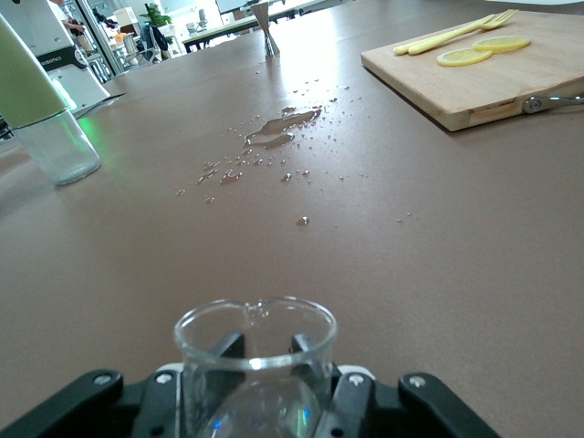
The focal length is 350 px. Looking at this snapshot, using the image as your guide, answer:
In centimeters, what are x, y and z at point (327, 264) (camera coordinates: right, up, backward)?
(2.0, -2.6, -21.2)

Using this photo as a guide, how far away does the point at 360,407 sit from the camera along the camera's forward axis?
0.102 metres

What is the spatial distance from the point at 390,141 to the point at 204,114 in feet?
1.193

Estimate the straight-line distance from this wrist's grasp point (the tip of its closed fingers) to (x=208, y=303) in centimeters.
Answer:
6.1

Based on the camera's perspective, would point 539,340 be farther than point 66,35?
No

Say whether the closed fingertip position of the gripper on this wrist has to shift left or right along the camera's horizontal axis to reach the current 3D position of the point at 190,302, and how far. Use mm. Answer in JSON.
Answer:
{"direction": "left", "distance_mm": 53}

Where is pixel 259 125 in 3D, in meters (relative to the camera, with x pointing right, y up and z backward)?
(-0.045, 0.123, -0.457)

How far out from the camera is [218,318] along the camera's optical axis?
203 mm

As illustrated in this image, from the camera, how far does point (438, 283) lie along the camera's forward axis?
17.8 cm

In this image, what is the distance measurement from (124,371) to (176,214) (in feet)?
0.515

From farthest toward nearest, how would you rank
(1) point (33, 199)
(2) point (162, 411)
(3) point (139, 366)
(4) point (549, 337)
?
(1) point (33, 199) > (3) point (139, 366) > (4) point (549, 337) > (2) point (162, 411)

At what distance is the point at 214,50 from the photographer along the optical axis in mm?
1308

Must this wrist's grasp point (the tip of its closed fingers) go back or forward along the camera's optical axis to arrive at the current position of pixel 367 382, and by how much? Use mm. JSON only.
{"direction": "back", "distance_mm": 52}

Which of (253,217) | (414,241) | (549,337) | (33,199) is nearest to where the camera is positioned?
(549,337)

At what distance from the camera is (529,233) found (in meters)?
0.189

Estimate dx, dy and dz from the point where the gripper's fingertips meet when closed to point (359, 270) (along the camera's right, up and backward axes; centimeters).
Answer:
(4.7, 3.1, -3.7)

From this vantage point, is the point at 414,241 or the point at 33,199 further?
the point at 33,199

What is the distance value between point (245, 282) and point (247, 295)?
0.012 meters

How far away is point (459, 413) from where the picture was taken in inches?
3.47

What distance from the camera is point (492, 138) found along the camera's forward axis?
27.9 centimetres

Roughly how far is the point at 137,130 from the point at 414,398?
63.5 cm

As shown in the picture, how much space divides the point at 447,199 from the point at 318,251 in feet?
0.304

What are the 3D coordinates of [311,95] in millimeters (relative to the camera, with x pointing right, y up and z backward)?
(25, 180, -507)

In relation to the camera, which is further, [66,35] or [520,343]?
[66,35]

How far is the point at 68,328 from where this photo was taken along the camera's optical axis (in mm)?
226

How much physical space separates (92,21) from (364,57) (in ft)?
4.509

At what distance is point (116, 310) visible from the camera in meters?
0.229
